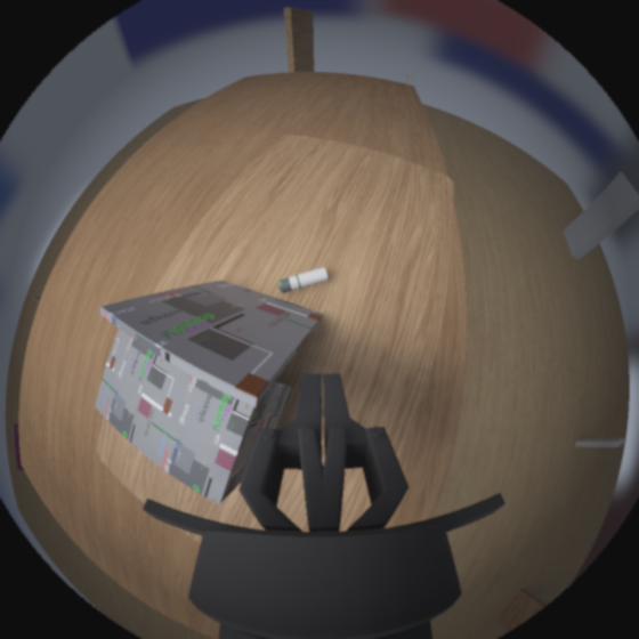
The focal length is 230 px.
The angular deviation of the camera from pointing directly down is 18°.
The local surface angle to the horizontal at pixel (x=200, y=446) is 0°.
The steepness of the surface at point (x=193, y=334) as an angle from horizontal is 56°.
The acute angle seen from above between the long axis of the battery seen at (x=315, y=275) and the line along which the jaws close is 17°.
